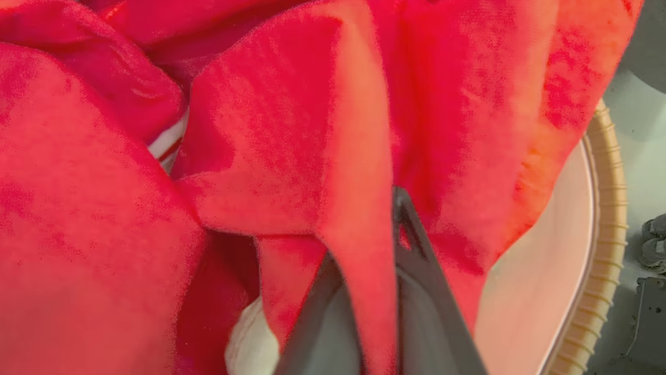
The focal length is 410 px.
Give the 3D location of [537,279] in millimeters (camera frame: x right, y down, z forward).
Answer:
(95, 42, 179)

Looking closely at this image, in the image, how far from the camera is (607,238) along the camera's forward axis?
0.523ft

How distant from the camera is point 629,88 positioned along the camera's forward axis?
1.293 feet

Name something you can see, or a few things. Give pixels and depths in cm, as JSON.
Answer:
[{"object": "basket", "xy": [608, 240], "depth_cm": 15.9}]

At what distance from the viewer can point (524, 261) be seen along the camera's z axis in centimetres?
19.0

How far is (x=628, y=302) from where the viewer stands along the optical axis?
0.345 meters

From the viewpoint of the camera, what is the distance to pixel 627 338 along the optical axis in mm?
326

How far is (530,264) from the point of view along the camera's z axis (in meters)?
0.186

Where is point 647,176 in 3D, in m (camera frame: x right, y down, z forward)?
(0.337, -0.011, 0.396)

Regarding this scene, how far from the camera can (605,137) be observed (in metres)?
0.157

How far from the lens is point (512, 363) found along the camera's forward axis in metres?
0.163
